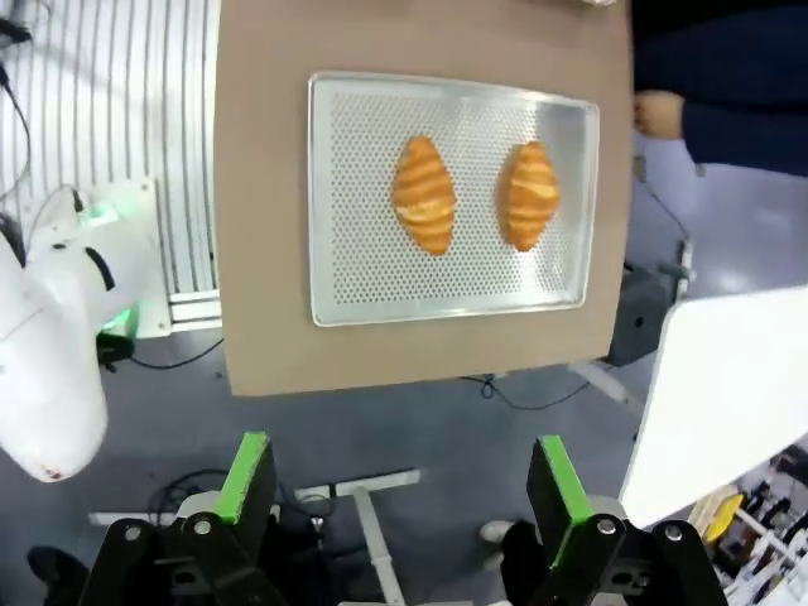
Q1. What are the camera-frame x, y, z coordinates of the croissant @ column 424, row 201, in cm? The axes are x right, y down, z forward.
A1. (2.2, -12.8, 51.7)

